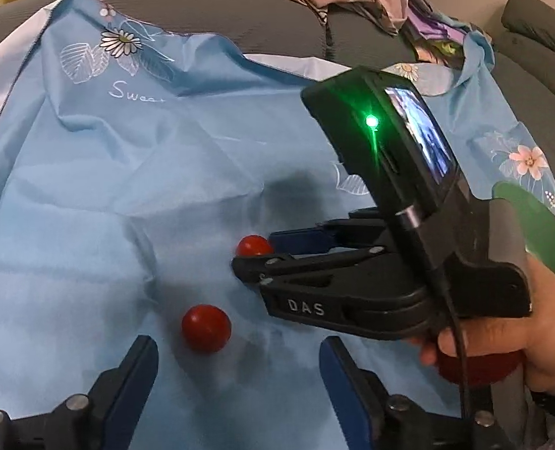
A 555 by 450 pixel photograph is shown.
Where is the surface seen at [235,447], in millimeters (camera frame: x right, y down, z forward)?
(-20, 117, 132)

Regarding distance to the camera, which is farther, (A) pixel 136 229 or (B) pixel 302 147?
(B) pixel 302 147

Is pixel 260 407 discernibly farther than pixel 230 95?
No

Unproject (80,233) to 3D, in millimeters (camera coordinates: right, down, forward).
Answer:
(-131, 2, 177)

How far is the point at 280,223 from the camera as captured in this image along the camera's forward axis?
0.858 feet

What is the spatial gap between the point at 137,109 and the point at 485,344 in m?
0.420

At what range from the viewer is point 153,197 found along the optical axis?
8.43 inches

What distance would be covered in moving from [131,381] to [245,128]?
1.106 feet

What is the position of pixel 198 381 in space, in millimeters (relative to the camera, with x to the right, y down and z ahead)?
(-44, 89, 155)

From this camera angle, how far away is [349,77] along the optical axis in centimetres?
9.9

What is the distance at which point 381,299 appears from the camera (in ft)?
0.344

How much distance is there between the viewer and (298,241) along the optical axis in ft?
0.738

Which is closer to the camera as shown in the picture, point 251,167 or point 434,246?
point 434,246

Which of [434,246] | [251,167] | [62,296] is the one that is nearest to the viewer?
[434,246]

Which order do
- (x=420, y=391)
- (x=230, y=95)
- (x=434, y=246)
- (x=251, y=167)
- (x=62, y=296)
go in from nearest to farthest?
(x=434, y=246) < (x=62, y=296) < (x=420, y=391) < (x=251, y=167) < (x=230, y=95)

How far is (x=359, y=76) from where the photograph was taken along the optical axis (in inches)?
3.81

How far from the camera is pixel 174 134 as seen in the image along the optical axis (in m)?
0.275

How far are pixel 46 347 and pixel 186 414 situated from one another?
0.097m

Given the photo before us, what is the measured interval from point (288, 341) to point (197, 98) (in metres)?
0.380

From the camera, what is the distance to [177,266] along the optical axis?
210 mm

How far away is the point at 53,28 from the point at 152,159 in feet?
0.939

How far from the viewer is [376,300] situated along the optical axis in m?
0.106

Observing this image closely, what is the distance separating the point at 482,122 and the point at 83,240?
0.879 meters
